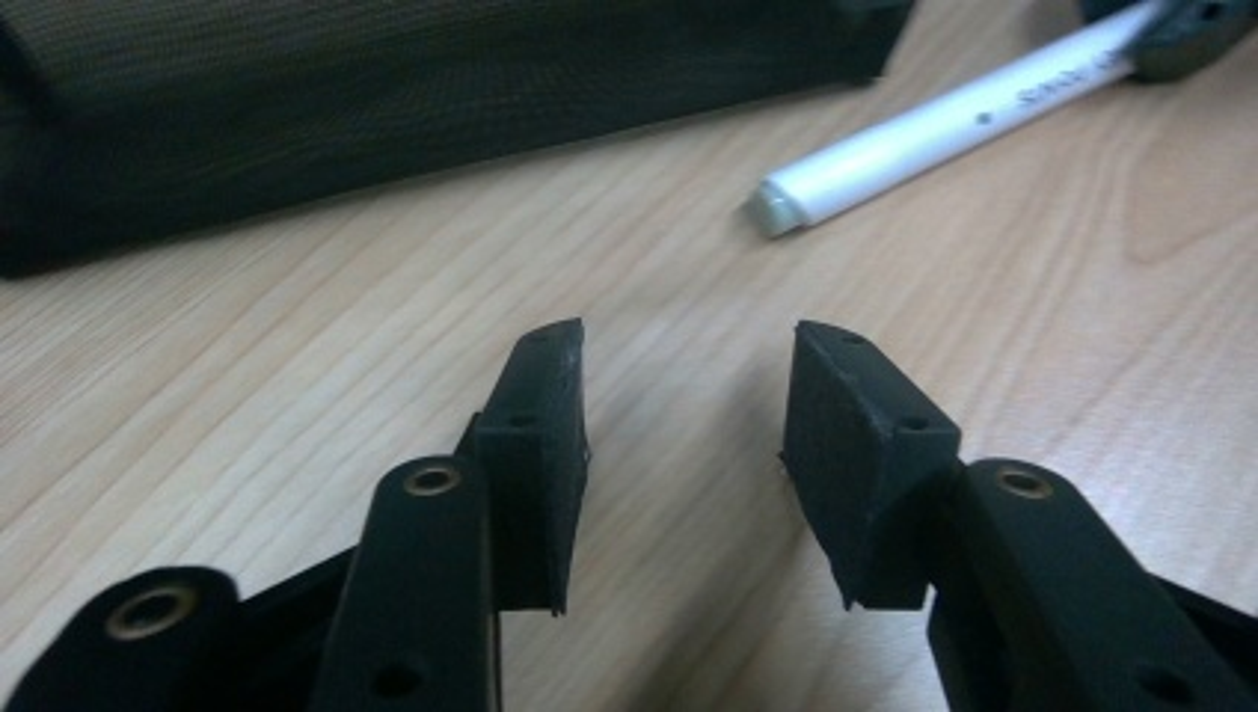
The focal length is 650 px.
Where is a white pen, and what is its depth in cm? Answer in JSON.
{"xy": [870, 161], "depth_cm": 12.4}
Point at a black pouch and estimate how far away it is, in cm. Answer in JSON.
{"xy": [360, 114], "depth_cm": 12.9}
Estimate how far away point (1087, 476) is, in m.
0.105
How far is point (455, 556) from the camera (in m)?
0.059
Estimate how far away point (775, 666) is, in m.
0.095
